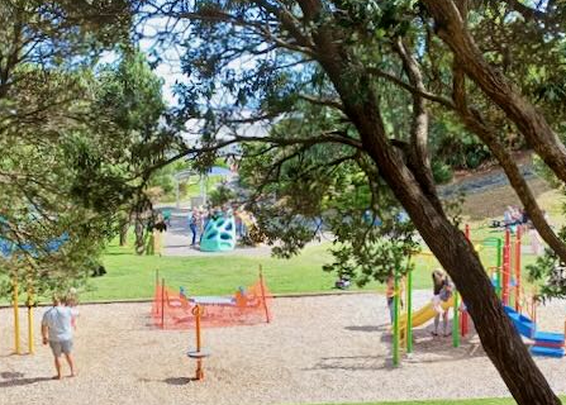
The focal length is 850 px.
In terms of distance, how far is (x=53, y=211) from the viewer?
33.6ft

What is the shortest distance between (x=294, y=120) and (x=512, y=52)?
2225 mm

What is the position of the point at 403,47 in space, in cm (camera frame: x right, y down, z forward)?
(94, -121, 671)

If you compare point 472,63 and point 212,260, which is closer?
point 472,63

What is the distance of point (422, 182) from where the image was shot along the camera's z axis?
6.95 metres

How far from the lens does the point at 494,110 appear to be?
27.2 feet

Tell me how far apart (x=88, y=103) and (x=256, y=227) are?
104 inches

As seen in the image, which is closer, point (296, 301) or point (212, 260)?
point (296, 301)

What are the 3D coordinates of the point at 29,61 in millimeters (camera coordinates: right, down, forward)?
(-2994, -1670, 9913)

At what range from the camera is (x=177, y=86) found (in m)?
7.18

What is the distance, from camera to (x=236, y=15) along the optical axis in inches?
272

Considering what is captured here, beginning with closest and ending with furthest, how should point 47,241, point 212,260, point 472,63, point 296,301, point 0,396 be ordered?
point 472,63 < point 47,241 < point 0,396 < point 296,301 < point 212,260

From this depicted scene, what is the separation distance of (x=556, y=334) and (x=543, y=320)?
9.61 ft

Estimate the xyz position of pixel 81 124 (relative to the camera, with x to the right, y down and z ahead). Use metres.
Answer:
(-2.35, -0.91, 9.79)

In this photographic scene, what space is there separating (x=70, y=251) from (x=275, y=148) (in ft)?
11.0

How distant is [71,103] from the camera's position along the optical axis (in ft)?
33.0

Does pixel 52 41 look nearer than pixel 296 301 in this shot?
Yes

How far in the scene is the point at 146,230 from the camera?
8.09 m

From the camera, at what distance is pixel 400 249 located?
943cm

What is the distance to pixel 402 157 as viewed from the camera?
268 inches

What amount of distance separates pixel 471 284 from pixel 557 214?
31.8 m

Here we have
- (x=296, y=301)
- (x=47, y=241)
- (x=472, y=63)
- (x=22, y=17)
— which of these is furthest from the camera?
(x=296, y=301)

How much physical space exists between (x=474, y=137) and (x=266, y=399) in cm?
708
